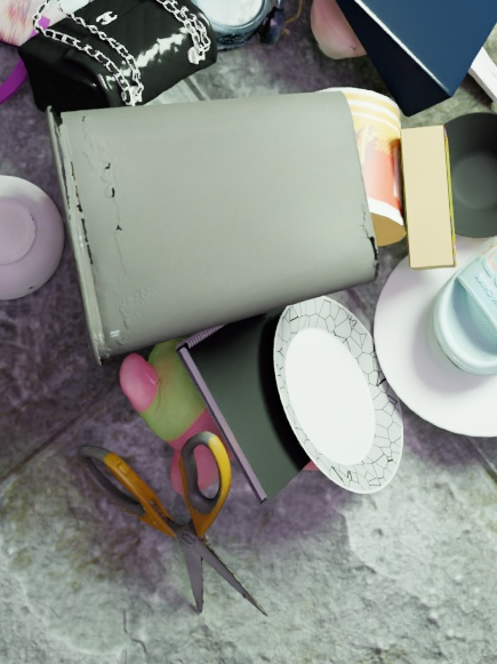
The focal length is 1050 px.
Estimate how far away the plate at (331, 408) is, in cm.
96.8
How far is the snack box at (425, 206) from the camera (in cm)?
98.7
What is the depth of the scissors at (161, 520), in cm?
91.7
